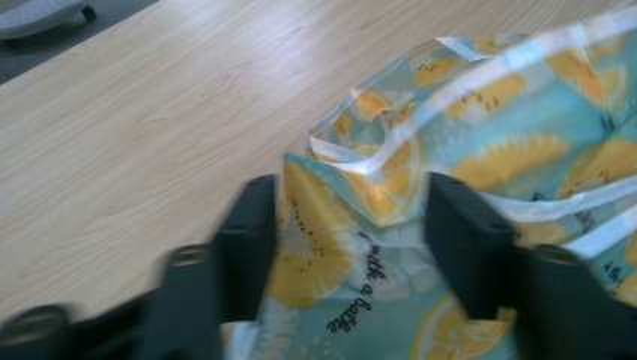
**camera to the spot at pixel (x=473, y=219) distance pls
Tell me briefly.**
I'd say 2.8 inches.

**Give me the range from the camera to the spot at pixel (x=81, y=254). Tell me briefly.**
9.1 inches or so.

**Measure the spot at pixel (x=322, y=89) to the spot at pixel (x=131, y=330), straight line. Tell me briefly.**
roughly 10.3 inches

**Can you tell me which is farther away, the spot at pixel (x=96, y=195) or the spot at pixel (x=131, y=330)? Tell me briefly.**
It's the spot at pixel (x=96, y=195).

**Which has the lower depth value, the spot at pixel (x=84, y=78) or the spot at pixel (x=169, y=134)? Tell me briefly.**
The spot at pixel (x=169, y=134), it seems.

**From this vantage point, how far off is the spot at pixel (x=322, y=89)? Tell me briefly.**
Approximately 11.6 inches.

